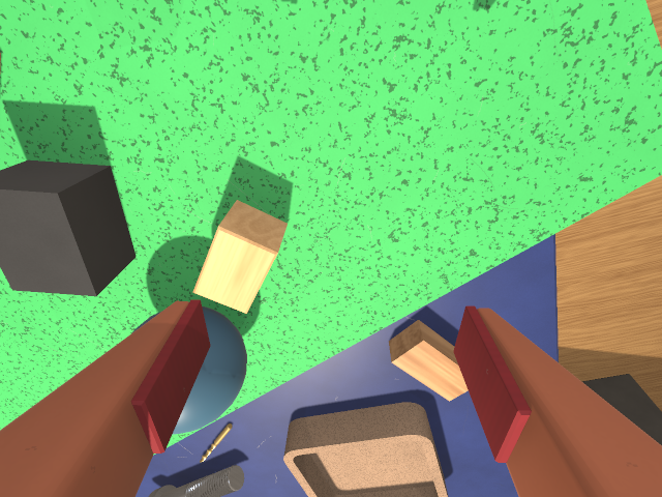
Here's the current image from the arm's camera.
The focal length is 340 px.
**What's the distance from my viewpoint to the block @ (240, 257)? Measure in centimeters.**
15.9 cm.

**Vertically, in the tool's frame, how far is it from the tool tip's line to the block @ (428, 359)? Measure in centimeters.**
10.5 cm down.

**Compared with the jaws, is the tray @ (366, 463) on the left or the right?**
Right.

**Lateral offset direction of the bolt @ (206, 485) relative to the TCP: left or right?**
Left.

**Across and up/down, how far is the drill bit @ (217, 441) from where the TCP is pointing? Measure in centimeters.**
9.9 cm left and 22.9 cm down.

**Forward distance along the gripper's pointing direction, fingertips to the bolt @ (206, 485)? Measure in centimeters.**
9.2 cm.

**Is it a move to the right to line the TCP up with the block @ (61, 228)? Write 1 for yes and 0 for no.**
0

**How far from the tips of my gripper is the spot at (201, 162)? Measure in centimeters.**
12.3 cm.

